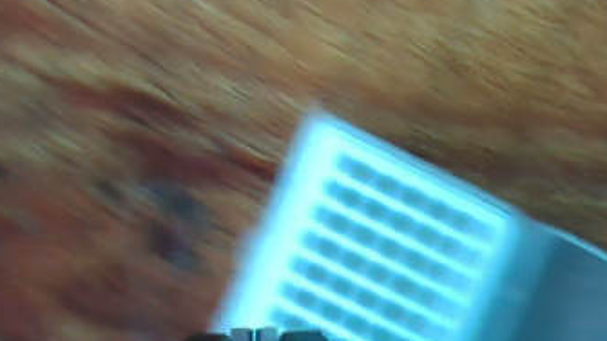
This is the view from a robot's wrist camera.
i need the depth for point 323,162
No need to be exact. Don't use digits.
Thirty-one centimetres.
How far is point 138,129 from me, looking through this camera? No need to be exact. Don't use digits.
Thirty-six centimetres.
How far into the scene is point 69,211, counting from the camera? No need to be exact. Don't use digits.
Thirty-six centimetres.
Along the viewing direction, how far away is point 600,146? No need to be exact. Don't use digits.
Thirty-seven centimetres.
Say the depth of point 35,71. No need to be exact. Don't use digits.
Thirty-six centimetres.
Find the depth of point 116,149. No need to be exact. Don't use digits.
Thirty-six centimetres.
